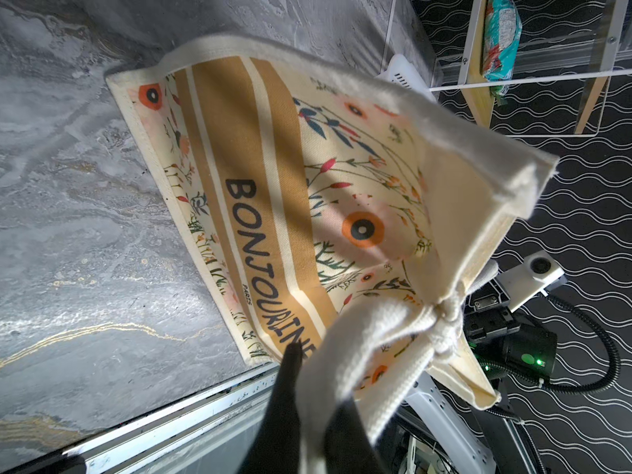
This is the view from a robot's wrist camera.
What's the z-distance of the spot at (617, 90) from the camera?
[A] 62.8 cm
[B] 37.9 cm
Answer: A
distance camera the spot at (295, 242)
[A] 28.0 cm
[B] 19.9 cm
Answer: B
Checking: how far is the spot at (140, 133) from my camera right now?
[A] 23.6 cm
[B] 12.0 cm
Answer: A
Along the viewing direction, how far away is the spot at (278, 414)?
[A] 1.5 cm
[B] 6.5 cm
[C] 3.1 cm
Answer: B
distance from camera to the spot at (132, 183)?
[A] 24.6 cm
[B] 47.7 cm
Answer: A
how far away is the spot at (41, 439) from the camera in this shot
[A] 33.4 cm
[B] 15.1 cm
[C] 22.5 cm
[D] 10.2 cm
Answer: C
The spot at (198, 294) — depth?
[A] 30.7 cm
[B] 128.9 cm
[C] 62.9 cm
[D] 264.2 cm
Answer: A
